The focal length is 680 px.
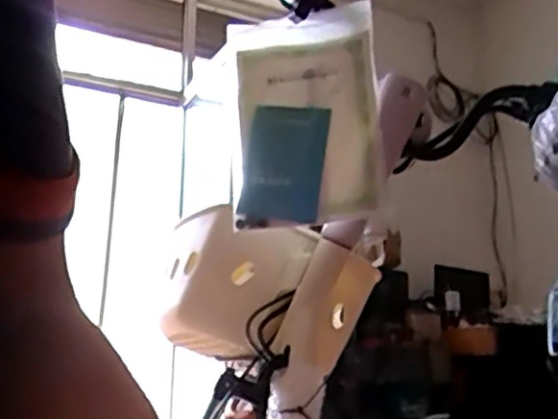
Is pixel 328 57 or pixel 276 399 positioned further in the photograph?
pixel 328 57

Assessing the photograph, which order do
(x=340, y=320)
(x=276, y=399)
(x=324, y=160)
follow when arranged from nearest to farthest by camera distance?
(x=276, y=399), (x=324, y=160), (x=340, y=320)

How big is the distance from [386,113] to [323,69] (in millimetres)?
117

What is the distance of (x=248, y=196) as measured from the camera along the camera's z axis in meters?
1.000

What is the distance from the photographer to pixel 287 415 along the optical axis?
0.874m

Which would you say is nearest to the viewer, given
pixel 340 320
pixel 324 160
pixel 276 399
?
pixel 276 399

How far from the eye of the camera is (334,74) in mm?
1008

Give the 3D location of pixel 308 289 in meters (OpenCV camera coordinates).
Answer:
(0.044, 0.118, 0.997)

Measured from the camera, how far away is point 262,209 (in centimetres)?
97.4

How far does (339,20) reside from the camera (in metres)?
1.002

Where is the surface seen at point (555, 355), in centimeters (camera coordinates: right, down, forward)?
(71.7, 37.7, 176.8)

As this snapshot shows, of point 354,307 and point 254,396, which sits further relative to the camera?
point 354,307

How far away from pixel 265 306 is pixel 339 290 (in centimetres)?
12.9

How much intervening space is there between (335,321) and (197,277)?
0.233 m

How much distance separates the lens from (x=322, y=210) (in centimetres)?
96.3

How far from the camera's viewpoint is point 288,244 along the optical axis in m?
1.028

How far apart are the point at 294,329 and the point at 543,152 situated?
1.679ft

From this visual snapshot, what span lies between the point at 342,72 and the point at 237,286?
357 mm

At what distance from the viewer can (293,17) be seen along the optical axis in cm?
104.6

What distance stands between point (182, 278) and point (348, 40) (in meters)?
0.444

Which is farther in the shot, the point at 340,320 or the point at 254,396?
the point at 340,320

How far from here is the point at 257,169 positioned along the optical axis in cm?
100.7

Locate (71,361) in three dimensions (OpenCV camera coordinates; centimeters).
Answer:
(-8.4, 6.2, 27.3)
